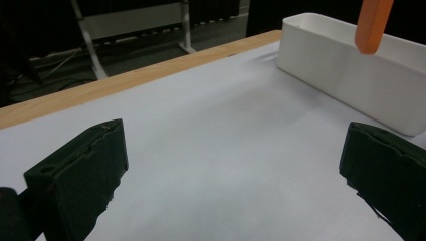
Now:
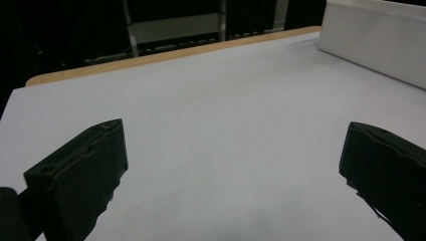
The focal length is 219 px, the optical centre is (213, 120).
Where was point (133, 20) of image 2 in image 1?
[84, 14]
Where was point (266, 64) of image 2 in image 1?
[223, 93]
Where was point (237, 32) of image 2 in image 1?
[202, 20]
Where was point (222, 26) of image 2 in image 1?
[185, 17]
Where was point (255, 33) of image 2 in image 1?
[221, 20]
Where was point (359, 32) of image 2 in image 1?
[314, 57]
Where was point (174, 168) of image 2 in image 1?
out of view
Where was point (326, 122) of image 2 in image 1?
[281, 174]
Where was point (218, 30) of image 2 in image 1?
[182, 21]
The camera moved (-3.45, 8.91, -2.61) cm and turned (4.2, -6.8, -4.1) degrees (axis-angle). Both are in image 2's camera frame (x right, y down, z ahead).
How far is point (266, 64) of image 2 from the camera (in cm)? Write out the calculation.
Same point in image 1: (223, 93)
Lens distortion: small
With the camera's turn undone = (223, 93) rotated by (-4.2, 6.8, 4.1) degrees = (251, 111)
Disparity in y = 111 - 64 = 47 px
Pixels from centre = 111 - 120 = -9 px
Depth = (focal length * move down - pixels from centre * move ahead) / disparity = (219 * 8.91 - (-9) * (-2.61)) / 47 = (1951.29 - 23.49) / 47 = 1927.8 / 47 = 41.0 cm
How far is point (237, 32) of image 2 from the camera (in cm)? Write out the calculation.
Same point in image 1: (202, 20)
Lens distortion: small
With the camera's turn undone = (202, 20) rotated by (-4.2, 6.8, 4.1) degrees = (234, 39)
Disparity in y = 39 - 32 = 7 px, too small to triangulate
Depth ≈ 254.5 cm
